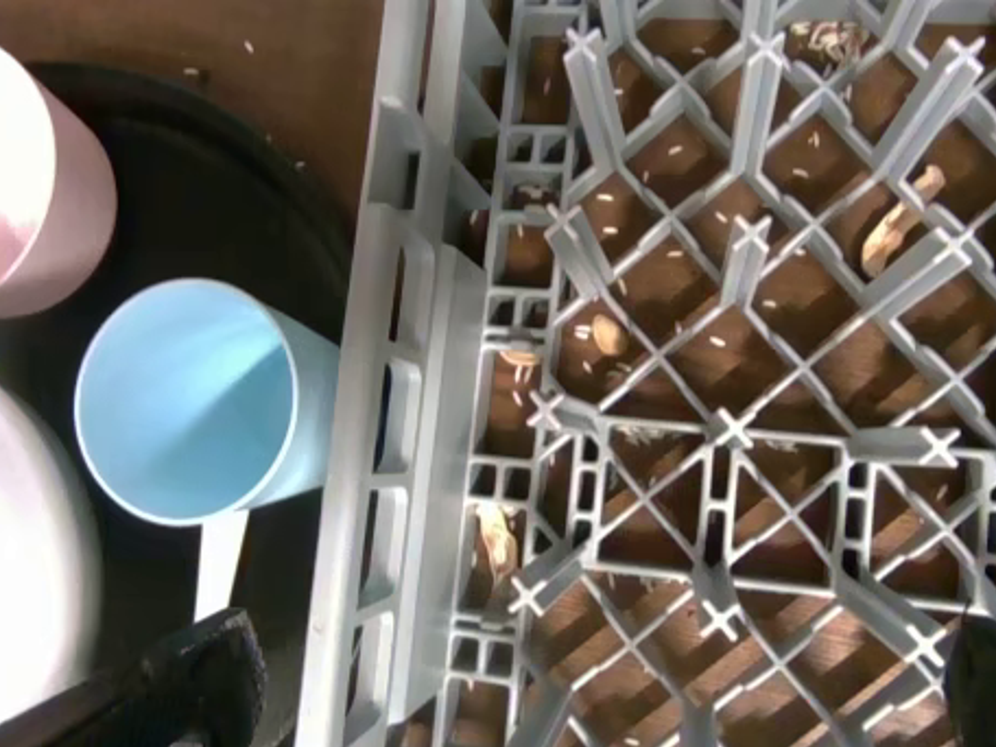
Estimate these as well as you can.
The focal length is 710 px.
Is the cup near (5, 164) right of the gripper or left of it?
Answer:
left
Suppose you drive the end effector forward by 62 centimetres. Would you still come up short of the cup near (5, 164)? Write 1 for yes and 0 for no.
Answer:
0
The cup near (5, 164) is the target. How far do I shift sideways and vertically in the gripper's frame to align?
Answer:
27.1 centimetres to the left and 3.2 centimetres up
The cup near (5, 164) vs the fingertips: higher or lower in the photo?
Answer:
higher
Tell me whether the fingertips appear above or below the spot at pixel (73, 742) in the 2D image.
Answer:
above
